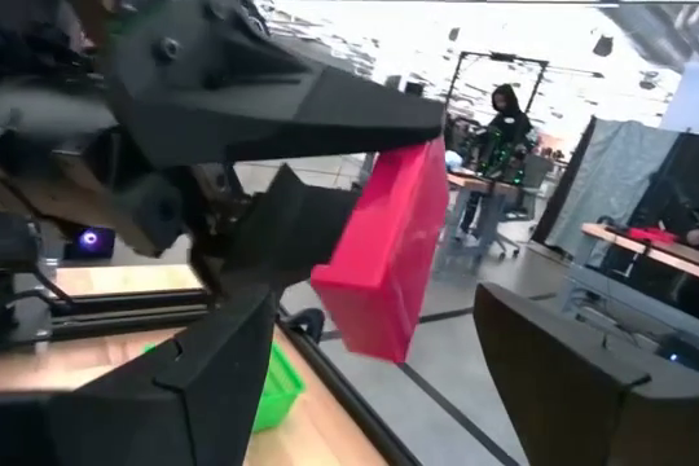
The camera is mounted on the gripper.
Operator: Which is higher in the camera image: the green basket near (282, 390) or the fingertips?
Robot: The fingertips.
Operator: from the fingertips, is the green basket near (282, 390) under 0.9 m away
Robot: Yes.
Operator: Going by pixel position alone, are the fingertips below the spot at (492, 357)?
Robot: No.
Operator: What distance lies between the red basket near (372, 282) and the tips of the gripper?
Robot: 0.028 m.
